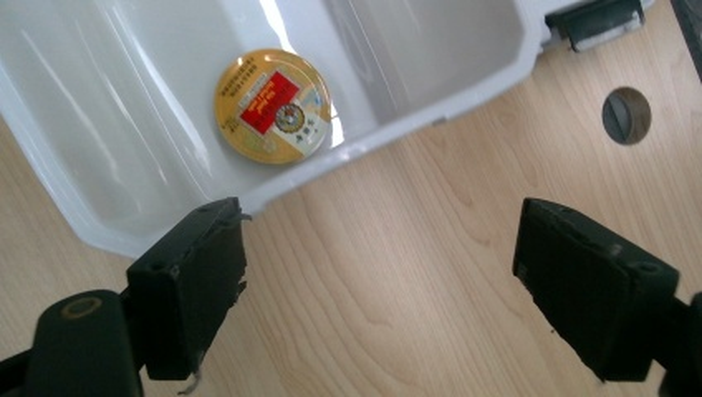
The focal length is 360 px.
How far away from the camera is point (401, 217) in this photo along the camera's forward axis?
0.256 meters

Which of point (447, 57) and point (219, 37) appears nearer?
point (219, 37)

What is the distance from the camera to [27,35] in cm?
21.0

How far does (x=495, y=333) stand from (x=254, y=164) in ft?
0.710

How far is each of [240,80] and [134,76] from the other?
2.78 inches

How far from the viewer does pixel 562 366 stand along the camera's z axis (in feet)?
0.928

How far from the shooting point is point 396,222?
0.839ft

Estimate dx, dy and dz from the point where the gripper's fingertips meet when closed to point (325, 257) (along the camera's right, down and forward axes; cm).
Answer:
(-2.6, 3.4, 13.4)

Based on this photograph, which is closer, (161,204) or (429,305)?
(161,204)

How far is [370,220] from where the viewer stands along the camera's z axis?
25.2 cm

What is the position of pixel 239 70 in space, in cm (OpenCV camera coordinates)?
(-6.5, -7.5, 21.0)

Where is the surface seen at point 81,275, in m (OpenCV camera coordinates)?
(-0.163, 0.047, 0.217)

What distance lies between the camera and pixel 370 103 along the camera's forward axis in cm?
25.1

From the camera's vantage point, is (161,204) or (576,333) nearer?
(576,333)

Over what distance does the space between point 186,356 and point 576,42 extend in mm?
302

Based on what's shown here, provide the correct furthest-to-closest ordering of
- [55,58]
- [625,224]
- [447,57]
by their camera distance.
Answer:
[625,224] > [447,57] > [55,58]

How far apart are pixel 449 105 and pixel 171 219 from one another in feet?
0.634

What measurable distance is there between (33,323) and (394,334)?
225 millimetres

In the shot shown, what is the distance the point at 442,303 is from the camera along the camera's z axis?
0.263m

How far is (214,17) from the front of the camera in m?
0.231

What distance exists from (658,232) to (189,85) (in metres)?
0.383

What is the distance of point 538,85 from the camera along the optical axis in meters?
0.278

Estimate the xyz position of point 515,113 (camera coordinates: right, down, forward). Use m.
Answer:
(0.126, -0.065, 0.274)

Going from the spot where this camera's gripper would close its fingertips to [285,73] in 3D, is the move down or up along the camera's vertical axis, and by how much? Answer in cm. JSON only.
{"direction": "up", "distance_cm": 8.1}

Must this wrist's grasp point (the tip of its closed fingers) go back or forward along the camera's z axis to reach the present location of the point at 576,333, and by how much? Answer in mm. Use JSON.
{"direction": "back", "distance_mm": 36}

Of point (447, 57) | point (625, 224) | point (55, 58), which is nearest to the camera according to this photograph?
point (55, 58)

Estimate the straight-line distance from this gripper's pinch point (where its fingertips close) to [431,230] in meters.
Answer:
0.158
